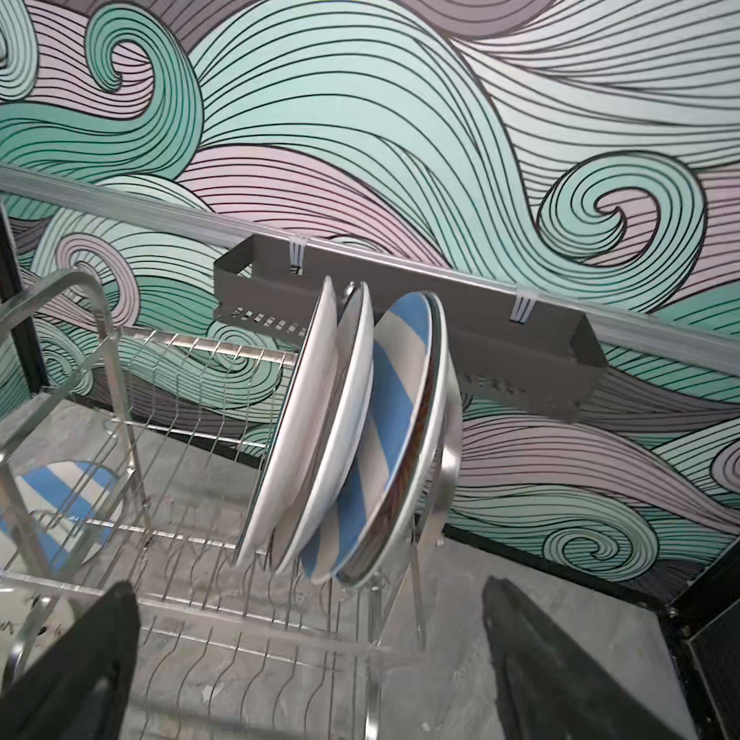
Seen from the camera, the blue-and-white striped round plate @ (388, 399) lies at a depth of 25.8 cm.
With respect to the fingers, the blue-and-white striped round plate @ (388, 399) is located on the right.
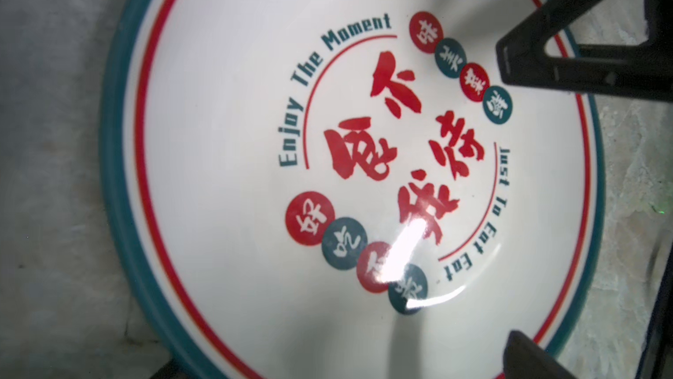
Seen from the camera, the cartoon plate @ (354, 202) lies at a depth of 11.6 cm.
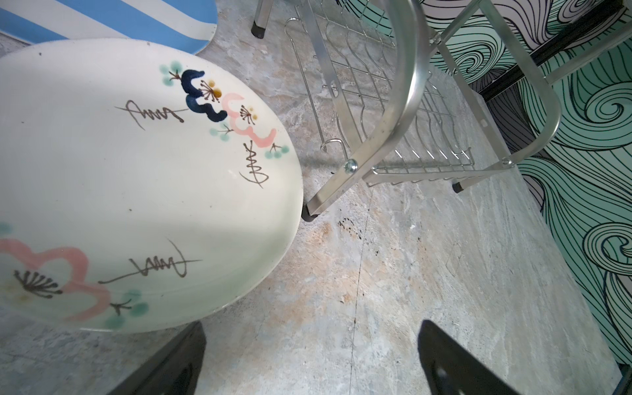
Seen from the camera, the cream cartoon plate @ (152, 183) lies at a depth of 15.6 cm.
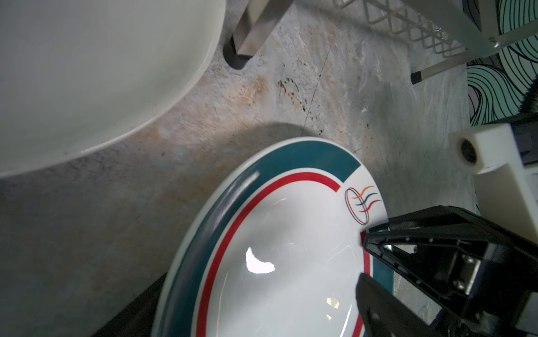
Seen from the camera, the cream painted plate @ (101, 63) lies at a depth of 7.7 cm.
